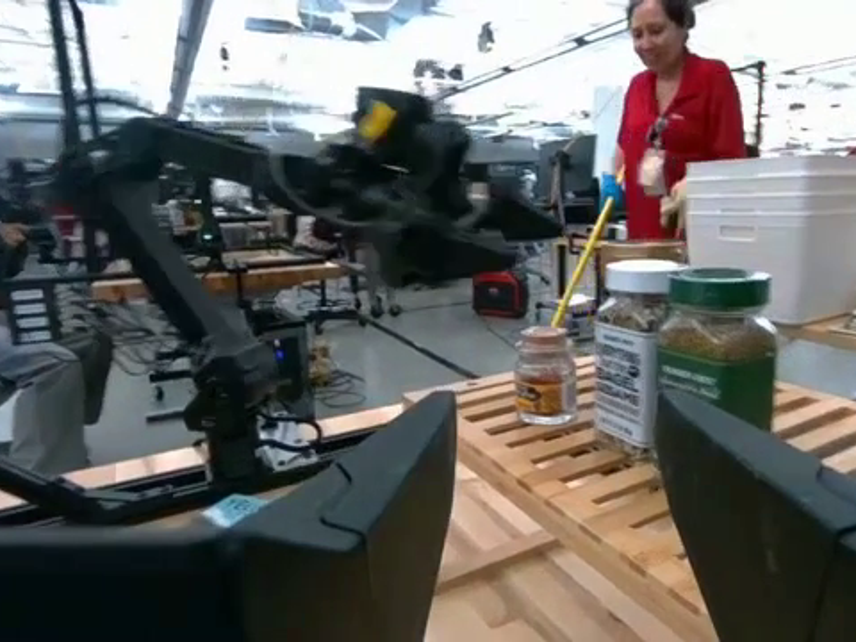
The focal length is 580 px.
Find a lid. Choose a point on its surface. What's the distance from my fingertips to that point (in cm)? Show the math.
Where the fingertips would meet: pixel (555, 419), depth ≈ 10.9 cm
Lid: pixel (712, 288), depth ≈ 25.1 cm
Forward = object depth - fingertip depth = 25.1 - 10.9 = 14.2 cm
Right of the fingertips ≈ 8.2 cm
Down from the fingertips ≈ -3.3 cm
Distance = √(forward² + right² + down²) = √(14.2² + 8.2² + (-3.3)²) = 16.7 cm
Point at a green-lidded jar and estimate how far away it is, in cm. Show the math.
Pixel: (717, 330)
Edge pixels: (658, 343), (775, 350)
Size in the image = √((775 - 658)² + (350 - 343)²) = 117 px
Actual size ≈ 5.1 cm
Depth = focal length × actual size / size in the image = 580 × 5.1 / 117 = 25.3 cm
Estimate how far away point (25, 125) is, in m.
4.010
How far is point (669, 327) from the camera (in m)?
0.273
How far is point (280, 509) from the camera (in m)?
0.061
